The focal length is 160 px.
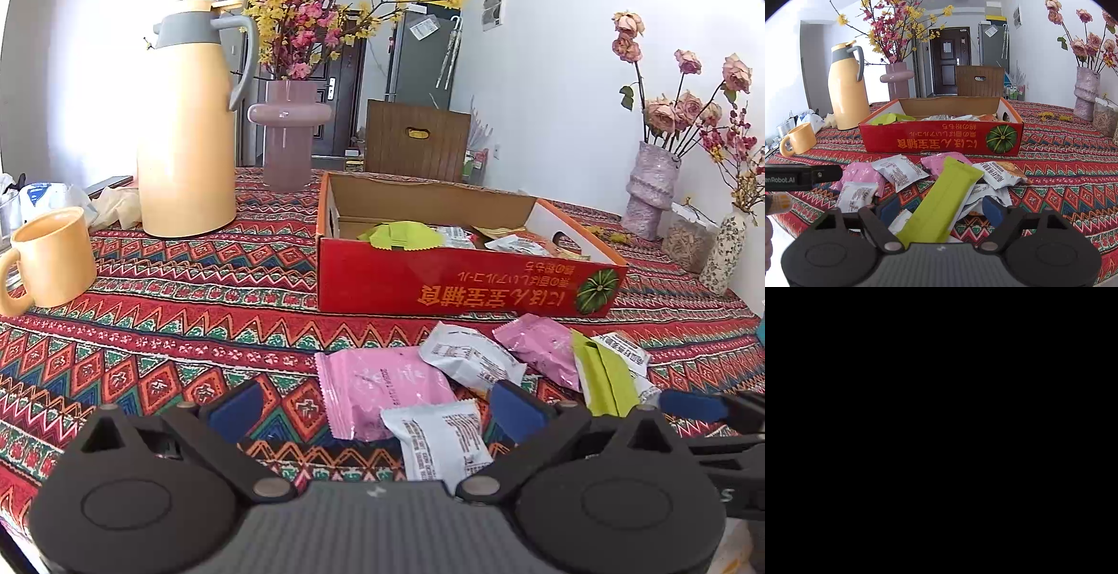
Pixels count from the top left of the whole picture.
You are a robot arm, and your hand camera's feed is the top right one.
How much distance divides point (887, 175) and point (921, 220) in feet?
0.379

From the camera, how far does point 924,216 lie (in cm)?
15.2

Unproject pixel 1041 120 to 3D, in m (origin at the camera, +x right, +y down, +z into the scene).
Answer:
(0.337, -0.132, 0.475)

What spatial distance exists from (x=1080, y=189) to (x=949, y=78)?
16.062 feet

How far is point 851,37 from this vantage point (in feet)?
7.063

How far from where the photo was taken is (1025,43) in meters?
1.504

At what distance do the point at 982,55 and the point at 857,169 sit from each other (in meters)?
3.163

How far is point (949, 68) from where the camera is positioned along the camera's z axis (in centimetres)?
429.2

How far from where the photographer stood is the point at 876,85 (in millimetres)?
2628

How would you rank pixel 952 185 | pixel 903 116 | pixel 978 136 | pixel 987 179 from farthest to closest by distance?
pixel 903 116, pixel 978 136, pixel 987 179, pixel 952 185

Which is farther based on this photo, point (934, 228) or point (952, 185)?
point (952, 185)

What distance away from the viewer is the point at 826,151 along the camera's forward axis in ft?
1.215

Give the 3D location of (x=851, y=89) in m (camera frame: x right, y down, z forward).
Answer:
(-0.296, -0.231, 0.444)

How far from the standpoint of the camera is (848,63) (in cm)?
40.7

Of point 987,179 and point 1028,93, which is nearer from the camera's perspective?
point 987,179

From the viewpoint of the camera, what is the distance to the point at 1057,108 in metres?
0.640

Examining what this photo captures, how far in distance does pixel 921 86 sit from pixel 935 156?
387.6 cm
